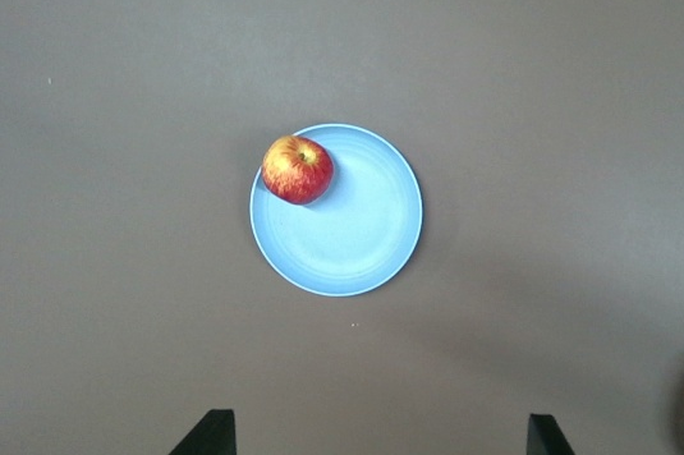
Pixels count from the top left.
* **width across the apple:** 8 cm
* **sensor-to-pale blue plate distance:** 60 cm
